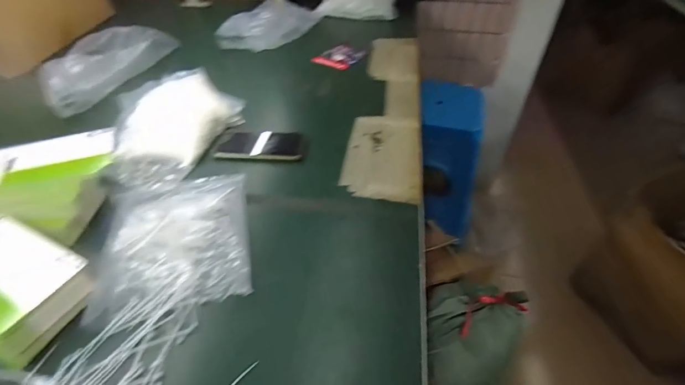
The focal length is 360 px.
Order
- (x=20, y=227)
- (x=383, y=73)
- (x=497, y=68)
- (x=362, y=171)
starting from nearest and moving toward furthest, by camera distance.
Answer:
(x=20, y=227) → (x=362, y=171) → (x=383, y=73) → (x=497, y=68)

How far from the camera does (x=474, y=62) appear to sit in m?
1.34

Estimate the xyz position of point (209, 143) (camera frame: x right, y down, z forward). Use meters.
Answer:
(-0.243, -0.090, 0.669)

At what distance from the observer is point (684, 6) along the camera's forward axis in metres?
1.37

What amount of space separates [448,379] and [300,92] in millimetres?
902

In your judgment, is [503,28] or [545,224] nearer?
[503,28]

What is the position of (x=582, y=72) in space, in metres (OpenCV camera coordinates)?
(1.322, -0.660, 2.011)

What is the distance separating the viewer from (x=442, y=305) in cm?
66.8

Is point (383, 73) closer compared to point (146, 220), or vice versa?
point (146, 220)

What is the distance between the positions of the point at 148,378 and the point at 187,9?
120.8 cm

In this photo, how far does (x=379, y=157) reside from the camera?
2.129ft

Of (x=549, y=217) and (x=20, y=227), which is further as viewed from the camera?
(x=549, y=217)

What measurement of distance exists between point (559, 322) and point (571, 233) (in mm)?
407

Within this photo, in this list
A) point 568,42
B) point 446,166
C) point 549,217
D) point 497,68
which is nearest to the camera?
point 446,166

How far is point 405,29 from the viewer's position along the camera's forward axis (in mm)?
1216

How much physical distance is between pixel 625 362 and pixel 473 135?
880mm

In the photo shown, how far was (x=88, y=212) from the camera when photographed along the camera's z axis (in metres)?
0.54

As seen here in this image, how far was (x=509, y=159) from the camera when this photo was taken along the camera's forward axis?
1.93 m

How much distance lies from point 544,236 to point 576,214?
0.665 feet

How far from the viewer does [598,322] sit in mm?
1224

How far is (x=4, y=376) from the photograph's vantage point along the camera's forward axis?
388mm

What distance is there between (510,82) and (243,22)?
98.6 centimetres

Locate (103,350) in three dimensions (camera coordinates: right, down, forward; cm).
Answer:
(-26.9, 17.8, 41.0)
